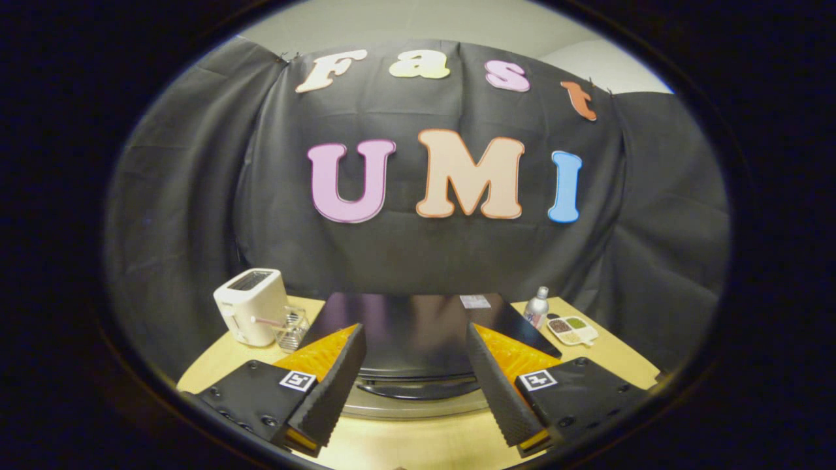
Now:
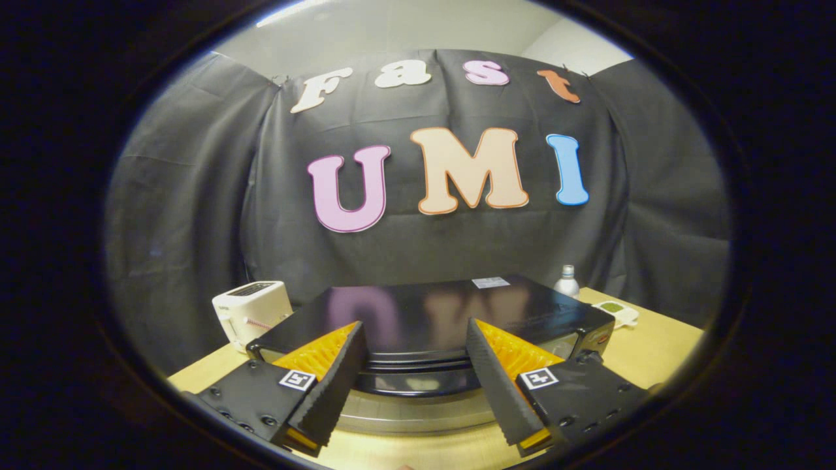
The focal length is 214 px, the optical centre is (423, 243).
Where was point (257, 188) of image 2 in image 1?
[253, 167]
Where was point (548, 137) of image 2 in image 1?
[555, 153]
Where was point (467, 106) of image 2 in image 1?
[480, 110]
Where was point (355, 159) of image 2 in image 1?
[358, 151]
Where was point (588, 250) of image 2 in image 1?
[566, 266]
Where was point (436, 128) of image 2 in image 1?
[445, 131]
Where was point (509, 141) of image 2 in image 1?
[515, 153]
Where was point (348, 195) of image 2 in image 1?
[347, 185]
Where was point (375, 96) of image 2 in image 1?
[387, 85]
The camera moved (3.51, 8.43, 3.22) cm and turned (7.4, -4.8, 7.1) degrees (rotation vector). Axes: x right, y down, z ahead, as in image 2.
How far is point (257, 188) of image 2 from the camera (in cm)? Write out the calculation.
In image 1: (253, 167)
Lens distortion: too large to triangulate
Estimated depth ≈ 65.9 cm
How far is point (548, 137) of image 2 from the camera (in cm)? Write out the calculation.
In image 1: (555, 153)
Lens distortion: too large to triangulate
Estimated depth ≈ 59.7 cm
